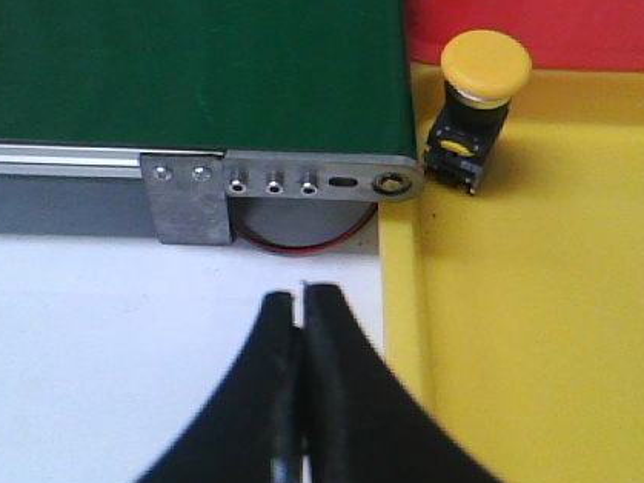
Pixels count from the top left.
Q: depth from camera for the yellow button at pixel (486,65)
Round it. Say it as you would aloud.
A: Thirteen inches
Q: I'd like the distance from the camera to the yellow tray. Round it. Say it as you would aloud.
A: Thirteen inches
